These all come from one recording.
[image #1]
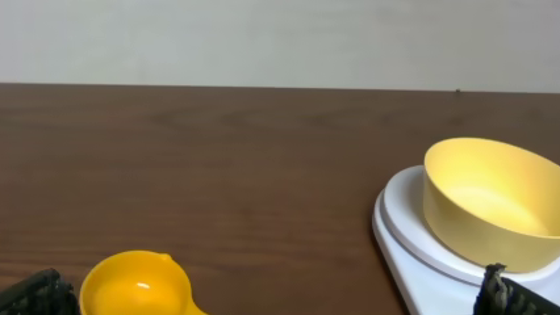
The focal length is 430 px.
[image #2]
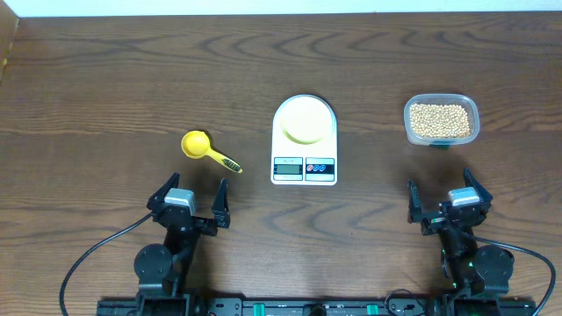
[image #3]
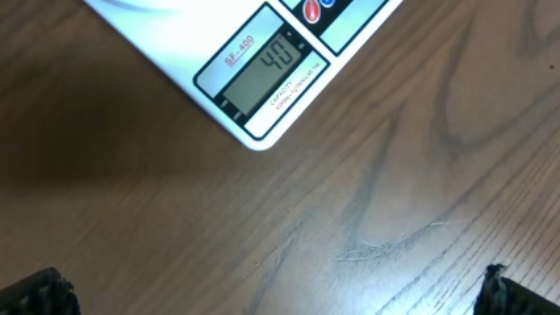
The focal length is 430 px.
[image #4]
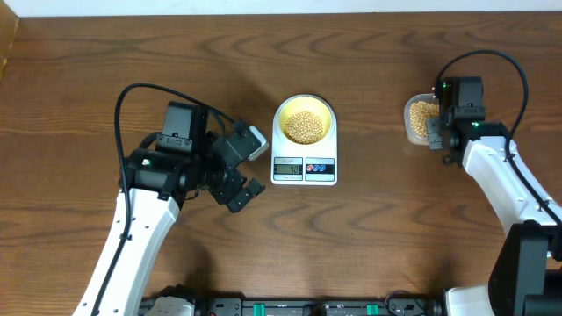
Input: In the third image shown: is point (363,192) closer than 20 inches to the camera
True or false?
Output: True
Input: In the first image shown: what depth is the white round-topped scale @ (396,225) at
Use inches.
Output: The depth is 13.0 inches.
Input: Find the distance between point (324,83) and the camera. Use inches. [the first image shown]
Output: Looks like 24.9 inches.
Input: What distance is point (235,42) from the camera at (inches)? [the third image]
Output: It's 10.1 inches away.
